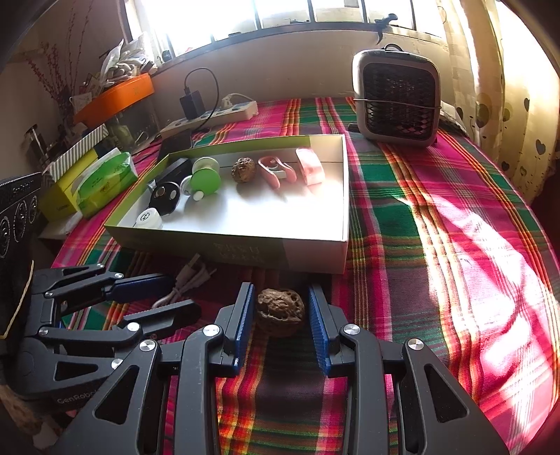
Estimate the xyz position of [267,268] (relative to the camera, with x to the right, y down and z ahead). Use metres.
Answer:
(-0.008, 0.024, 0.156)

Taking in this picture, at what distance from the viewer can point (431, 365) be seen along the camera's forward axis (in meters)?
0.052

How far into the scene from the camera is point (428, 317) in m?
0.107

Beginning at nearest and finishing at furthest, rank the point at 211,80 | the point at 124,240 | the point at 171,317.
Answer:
the point at 171,317 < the point at 124,240 < the point at 211,80

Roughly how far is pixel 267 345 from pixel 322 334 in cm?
5.5

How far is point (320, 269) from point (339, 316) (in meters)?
0.053

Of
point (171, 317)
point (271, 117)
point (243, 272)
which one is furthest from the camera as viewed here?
point (271, 117)

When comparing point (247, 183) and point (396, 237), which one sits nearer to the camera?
point (396, 237)

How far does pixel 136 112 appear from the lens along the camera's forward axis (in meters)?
0.463

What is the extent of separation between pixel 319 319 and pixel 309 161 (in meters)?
0.158

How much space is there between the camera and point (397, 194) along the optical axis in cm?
18.4

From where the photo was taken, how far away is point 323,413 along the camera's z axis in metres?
0.085

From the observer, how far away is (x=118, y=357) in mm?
67

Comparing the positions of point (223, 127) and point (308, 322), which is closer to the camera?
point (308, 322)

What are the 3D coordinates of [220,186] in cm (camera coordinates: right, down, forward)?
(-6.7, -5.6, 23.9)

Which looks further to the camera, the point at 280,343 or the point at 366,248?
the point at 366,248

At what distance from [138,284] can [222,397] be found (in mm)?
97

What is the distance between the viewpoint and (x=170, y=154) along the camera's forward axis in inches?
10.56

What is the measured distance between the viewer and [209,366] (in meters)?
0.062

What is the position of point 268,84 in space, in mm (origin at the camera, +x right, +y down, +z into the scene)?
(-26, -411, 483)

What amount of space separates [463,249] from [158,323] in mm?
230

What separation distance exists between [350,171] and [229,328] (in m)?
0.203

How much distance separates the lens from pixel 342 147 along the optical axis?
212 millimetres
